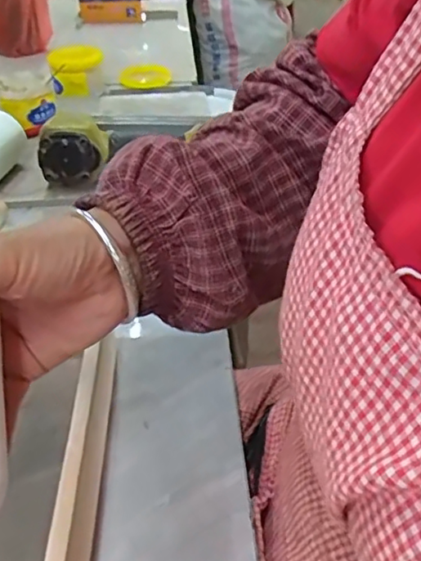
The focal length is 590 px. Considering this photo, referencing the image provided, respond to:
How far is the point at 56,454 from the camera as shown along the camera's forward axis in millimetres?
364

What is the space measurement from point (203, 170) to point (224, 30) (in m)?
2.089

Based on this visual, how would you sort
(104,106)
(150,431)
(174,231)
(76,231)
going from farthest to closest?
1. (104,106)
2. (150,431)
3. (174,231)
4. (76,231)

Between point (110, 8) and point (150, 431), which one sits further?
point (110, 8)

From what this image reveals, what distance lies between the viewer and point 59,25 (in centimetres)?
119.3

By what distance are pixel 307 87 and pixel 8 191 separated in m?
0.390

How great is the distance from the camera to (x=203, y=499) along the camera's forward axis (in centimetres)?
33.5

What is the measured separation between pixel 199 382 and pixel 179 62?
104.9 cm

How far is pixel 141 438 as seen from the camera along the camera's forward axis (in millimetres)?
370

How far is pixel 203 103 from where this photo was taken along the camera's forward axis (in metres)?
0.856

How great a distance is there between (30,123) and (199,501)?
552 mm

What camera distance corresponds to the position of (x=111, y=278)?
0.276m

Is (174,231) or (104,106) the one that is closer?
(174,231)

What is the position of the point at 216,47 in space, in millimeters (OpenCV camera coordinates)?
(21, -893, 2226)

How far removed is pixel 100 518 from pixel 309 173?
22.2 cm

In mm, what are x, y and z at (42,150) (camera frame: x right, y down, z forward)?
(-165, -129, 573)

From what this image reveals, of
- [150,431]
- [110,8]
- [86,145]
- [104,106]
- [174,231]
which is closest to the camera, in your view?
[174,231]

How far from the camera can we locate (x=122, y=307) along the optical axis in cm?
28.3

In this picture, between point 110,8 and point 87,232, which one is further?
point 110,8

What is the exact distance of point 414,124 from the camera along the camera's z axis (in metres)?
0.188

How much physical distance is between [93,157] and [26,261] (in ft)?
1.211

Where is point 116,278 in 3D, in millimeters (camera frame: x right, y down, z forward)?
(-44, -1, 277)

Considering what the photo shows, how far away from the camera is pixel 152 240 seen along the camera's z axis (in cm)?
28.5
